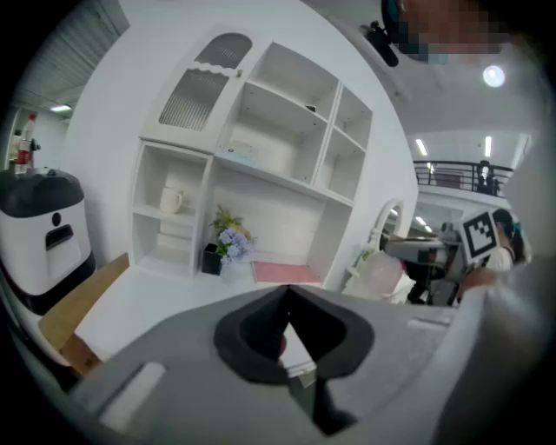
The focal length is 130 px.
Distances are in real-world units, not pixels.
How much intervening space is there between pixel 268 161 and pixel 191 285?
0.69 metres

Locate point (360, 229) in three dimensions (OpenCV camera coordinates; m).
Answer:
(0.716, 0.064, 1.073)

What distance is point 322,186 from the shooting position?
812mm

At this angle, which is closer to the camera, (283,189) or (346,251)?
(283,189)

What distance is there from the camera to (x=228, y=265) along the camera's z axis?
66.1 centimetres

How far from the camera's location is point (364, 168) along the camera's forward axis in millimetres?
602

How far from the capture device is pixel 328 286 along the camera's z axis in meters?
1.14

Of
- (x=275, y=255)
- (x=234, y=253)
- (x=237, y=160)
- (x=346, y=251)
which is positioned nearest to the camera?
(x=237, y=160)

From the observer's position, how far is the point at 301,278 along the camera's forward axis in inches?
28.92

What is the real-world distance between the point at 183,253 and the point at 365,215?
54.01 inches

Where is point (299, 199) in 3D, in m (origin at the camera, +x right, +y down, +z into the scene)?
(0.114, -0.138, 0.790)

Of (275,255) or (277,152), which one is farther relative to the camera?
(275,255)

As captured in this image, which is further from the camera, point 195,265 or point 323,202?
point 323,202

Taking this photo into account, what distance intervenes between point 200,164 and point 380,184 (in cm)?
142.2

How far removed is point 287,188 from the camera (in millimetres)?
745

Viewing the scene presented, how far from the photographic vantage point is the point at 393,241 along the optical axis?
18.0 centimetres

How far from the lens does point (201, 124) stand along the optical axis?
37.4cm

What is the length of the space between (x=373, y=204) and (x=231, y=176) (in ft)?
3.92

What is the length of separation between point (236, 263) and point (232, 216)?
26.8cm

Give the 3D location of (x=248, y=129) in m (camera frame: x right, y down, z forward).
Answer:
(-0.166, -0.473, 0.574)

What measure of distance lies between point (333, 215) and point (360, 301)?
2.463 ft

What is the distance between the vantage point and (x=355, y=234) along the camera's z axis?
106.8 cm

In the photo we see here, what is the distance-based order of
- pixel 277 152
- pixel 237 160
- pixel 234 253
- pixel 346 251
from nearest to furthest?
pixel 237 160 → pixel 234 253 → pixel 277 152 → pixel 346 251
